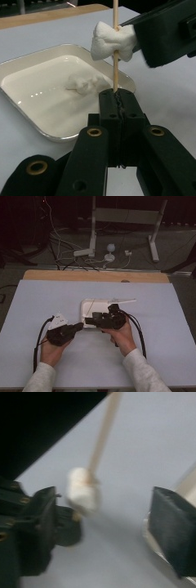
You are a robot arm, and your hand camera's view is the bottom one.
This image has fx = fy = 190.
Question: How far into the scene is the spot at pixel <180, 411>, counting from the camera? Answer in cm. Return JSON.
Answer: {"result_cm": 31.2}

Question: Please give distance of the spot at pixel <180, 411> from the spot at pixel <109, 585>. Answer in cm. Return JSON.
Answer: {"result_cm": 27.5}

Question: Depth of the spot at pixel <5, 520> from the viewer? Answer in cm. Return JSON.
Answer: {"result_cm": 13.5}

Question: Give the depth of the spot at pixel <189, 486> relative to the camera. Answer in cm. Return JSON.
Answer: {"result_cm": 21.2}

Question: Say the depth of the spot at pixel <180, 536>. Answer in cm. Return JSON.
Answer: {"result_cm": 7.9}

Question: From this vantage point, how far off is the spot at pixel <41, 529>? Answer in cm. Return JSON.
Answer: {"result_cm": 7.2}

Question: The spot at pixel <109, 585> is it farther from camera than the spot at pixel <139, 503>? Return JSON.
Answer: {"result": false}

